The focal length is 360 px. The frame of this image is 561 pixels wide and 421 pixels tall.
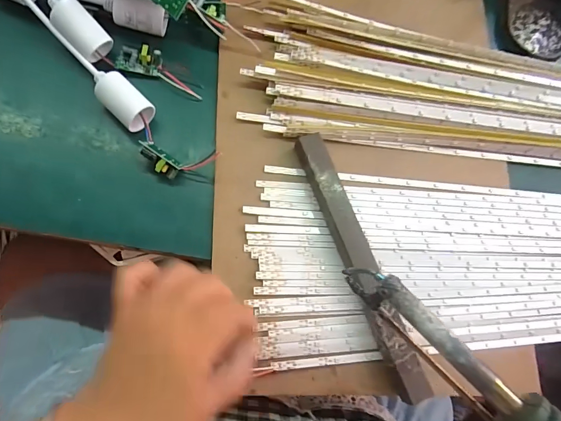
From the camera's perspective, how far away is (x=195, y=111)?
0.319 metres

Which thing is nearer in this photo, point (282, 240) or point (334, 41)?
point (282, 240)

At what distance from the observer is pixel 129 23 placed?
1.000 feet

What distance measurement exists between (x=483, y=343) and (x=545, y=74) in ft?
0.834

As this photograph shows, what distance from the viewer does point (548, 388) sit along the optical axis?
97.3cm

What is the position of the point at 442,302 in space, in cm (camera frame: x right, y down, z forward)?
(13.0, 7.6, 31.5)

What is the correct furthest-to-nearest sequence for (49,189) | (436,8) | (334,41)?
(436,8) > (334,41) > (49,189)

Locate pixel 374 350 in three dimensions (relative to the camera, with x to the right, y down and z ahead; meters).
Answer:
(0.071, 0.109, 0.291)

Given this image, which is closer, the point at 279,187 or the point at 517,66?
the point at 279,187

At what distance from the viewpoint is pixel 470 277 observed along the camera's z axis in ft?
1.070

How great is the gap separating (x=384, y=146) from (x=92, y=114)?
258 millimetres

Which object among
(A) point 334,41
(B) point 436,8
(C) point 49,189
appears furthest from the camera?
(B) point 436,8

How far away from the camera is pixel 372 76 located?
1.118 ft

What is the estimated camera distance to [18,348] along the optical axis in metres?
0.359

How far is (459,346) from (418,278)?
12.1 centimetres

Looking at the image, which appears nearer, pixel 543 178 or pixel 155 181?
pixel 155 181

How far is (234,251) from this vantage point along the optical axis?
0.290 m

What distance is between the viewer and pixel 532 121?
0.361 m

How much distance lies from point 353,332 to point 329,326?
0.065 feet

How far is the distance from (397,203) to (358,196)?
0.114 feet

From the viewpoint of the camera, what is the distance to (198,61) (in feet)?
1.078

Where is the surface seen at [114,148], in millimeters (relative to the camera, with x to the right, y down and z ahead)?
(-141, -53, 295)

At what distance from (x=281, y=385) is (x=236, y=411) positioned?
0.072 metres
